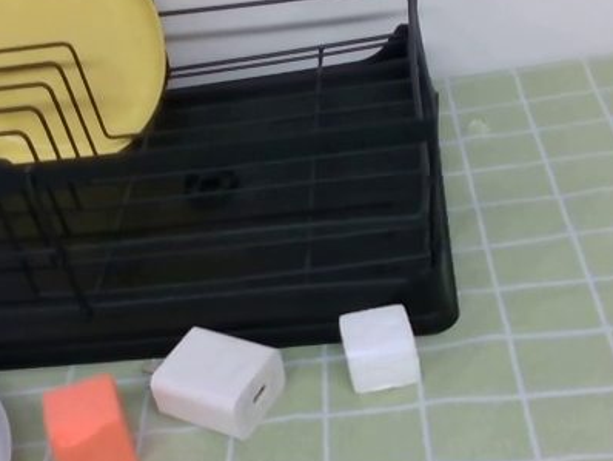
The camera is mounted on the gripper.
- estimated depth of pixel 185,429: 483 millimeters
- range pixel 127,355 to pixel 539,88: 374 millimeters
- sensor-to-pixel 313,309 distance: 508 millimeters
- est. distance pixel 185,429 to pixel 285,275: 106 millimeters
